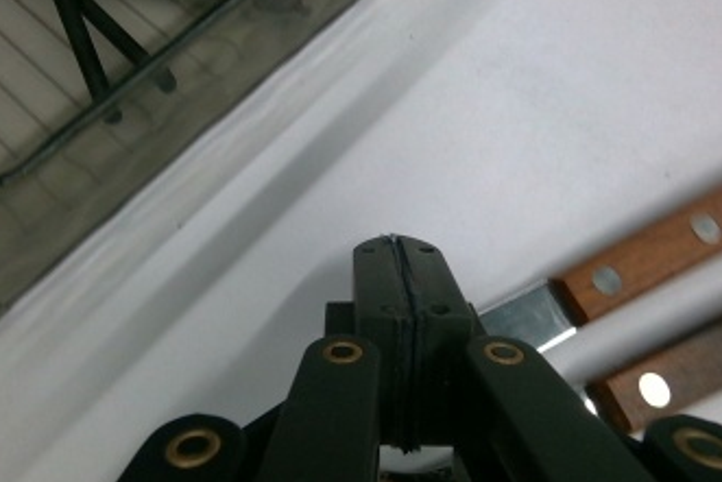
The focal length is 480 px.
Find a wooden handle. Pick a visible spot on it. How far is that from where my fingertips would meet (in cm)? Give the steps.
Where the fingertips would meet: at (391, 277), depth ≈ 11.4 cm
Wooden handle: at (705, 227), depth ≈ 11.1 cm
Ahead = object depth - fingertip depth = 11.1 - 11.4 = -0.3 cm
Right of the fingertips ≈ 7.4 cm
Down from the fingertips ≈ -1.2 cm
Straight-line distance = √(ahead² + right² + down²) = √((-0.3)² + 7.4² + (-1.2)²) = 7.5 cm
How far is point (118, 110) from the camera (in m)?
0.097
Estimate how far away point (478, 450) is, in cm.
6.7
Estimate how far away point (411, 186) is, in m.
0.123
